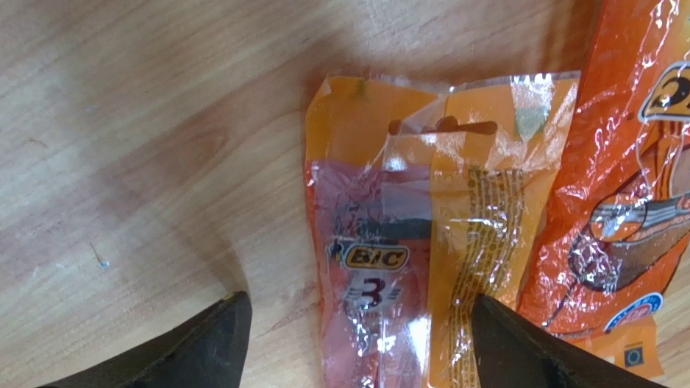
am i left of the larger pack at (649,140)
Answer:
yep
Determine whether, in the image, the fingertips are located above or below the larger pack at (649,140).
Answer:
below
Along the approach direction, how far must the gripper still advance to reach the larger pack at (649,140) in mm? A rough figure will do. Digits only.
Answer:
24
